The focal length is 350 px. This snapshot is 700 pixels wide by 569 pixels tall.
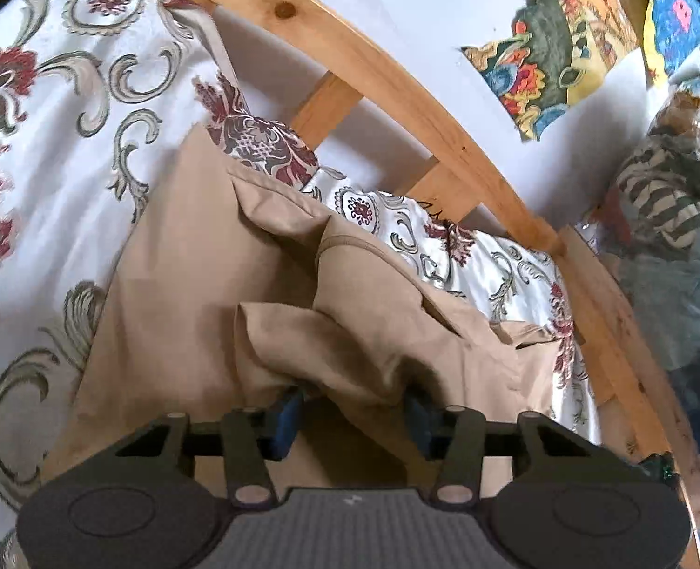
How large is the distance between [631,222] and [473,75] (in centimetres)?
40.1

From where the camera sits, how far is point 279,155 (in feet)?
0.99

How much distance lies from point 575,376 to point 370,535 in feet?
1.92

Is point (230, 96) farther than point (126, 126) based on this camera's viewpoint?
Yes

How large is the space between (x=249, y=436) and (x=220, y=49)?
33.1 centimetres

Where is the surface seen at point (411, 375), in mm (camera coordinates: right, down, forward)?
(23, 33, 123)

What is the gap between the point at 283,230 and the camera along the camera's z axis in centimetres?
18.0

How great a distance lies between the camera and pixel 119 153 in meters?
0.17

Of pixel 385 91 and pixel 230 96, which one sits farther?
pixel 385 91

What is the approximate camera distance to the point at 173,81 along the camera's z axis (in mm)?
208

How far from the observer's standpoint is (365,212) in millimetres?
366

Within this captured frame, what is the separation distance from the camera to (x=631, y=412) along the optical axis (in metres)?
0.42

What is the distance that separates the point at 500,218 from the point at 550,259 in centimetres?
11.5

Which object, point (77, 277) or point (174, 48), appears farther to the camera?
point (174, 48)

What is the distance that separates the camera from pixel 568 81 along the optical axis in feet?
1.40

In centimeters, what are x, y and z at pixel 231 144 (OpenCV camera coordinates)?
(-10.0, -12.0, 26.2)

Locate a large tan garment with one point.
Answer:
(202, 286)

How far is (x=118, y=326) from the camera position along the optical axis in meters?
0.13
